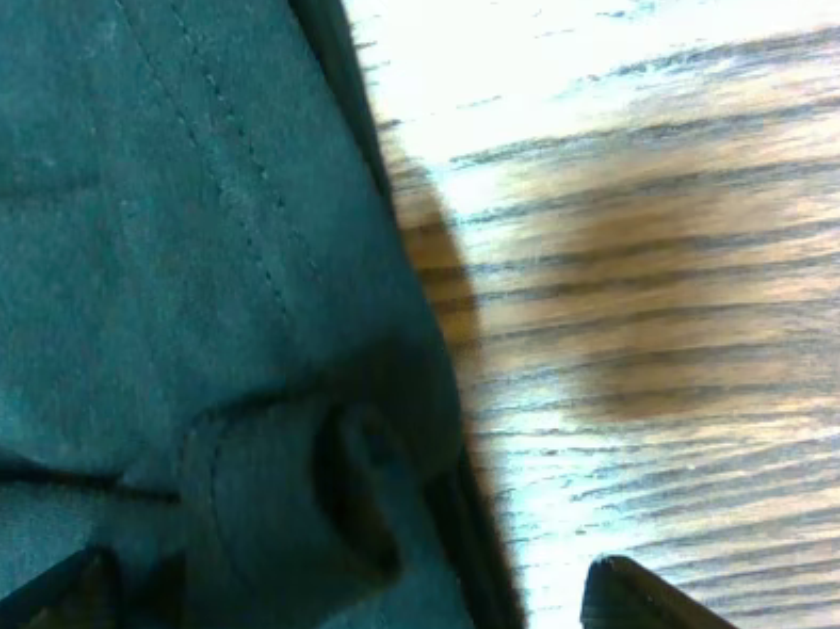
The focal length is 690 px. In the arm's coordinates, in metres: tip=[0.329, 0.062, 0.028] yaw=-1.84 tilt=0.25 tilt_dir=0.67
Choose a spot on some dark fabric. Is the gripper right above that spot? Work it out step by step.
Dark fabric: pixel (52, 312)
Spot straight below the gripper: (371, 520)
Gap right in the image ≈ -0.063 m
Gap up in the image ≈ 0.028 m
Image right, in the arm's axes = (cos(yaw), sin(yaw)) = (cos(-1.84), sin(-1.84)) = (-0.266, -0.964)
Image up, in the arm's axes = (-sin(yaw), cos(yaw)) = (0.964, -0.266)
Move = gap right × image right + gap up × image up = -0.063 × (-0.266, -0.964) + 0.028 × (0.964, -0.266) = (0.044, 0.053) m
New position = tip + move = (0.329, 0.062) + (0.044, 0.053) = (0.373, 0.115) m
Length of the move = √(0.044² + 0.053²) = 0.069 m
Lined up (within 0.02 m)? 0.069 ≥ 0.02, so no
